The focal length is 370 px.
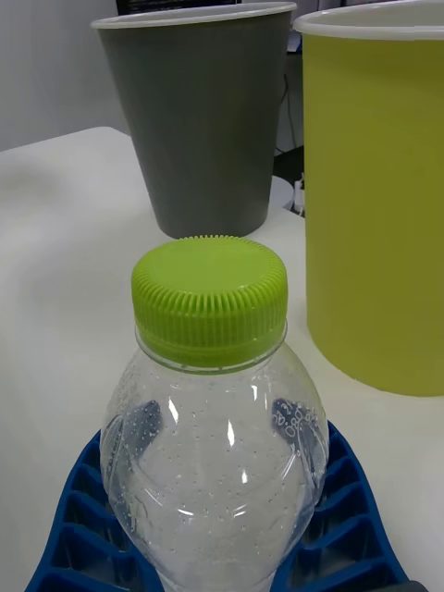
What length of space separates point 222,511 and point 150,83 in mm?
361

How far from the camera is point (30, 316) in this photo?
380 mm

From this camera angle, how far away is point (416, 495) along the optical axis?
0.730 feet

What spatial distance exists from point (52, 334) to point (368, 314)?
29.0 centimetres

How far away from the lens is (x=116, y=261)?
1.476 feet

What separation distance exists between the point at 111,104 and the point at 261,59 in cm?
168.4

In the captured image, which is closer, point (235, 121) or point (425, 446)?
point (425, 446)

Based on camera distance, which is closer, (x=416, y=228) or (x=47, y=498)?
(x=416, y=228)

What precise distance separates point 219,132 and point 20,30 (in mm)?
1559

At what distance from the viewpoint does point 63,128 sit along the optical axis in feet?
5.456

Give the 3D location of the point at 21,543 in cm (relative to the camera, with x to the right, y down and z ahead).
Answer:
(-11.9, 14.8, 21.8)

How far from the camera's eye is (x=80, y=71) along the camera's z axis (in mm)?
1593

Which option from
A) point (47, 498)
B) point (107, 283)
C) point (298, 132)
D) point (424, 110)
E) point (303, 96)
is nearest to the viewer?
point (424, 110)

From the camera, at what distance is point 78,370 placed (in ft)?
1.051

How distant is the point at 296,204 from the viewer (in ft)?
6.705

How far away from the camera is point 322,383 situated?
11.45 inches

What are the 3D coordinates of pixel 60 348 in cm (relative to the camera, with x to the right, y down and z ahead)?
(-14.9, 4.6, 34.3)

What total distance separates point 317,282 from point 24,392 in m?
0.257

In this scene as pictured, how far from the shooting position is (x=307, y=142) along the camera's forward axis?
22.1cm

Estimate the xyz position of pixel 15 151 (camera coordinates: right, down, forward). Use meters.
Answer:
(-0.463, -0.338, 0.821)

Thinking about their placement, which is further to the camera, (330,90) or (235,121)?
(235,121)

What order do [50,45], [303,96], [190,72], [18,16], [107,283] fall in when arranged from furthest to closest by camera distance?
[50,45], [18,16], [107,283], [190,72], [303,96]

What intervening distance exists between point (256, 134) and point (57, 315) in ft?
0.928
